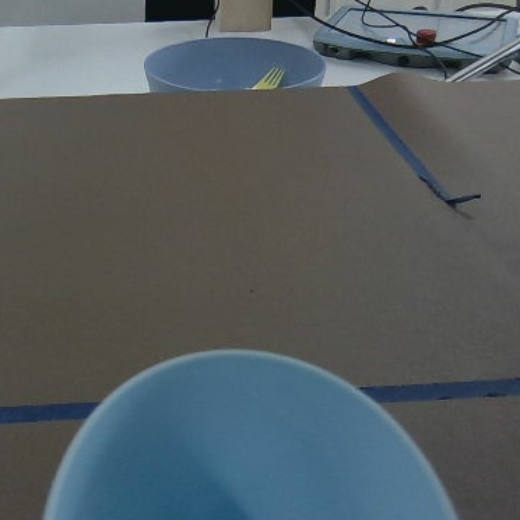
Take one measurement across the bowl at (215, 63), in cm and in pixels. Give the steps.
Real size ~ 19.6 cm
Edges: (144, 66), (324, 61)
Apparent size = sqrt((324 - 144)**2 + (66 - 61)**2) = 180 px
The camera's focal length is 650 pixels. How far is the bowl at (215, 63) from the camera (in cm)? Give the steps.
Distance = focal length * real size / apparent size = 650 * 19.6 / 180 = 70.8 cm
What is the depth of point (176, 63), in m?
0.752
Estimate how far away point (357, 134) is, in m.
0.523
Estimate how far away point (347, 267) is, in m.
0.371
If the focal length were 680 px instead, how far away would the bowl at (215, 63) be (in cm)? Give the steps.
Distance = focal length * real size / apparent size = 680 * 19.6 / 180 = 74.0 cm
